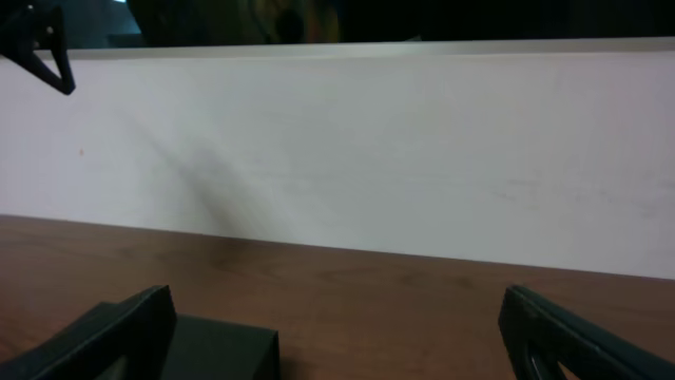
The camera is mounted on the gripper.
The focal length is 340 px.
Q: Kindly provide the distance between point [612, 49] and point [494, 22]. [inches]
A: 7.1
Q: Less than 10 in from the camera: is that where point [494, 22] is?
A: No
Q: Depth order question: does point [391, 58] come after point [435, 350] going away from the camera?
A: Yes
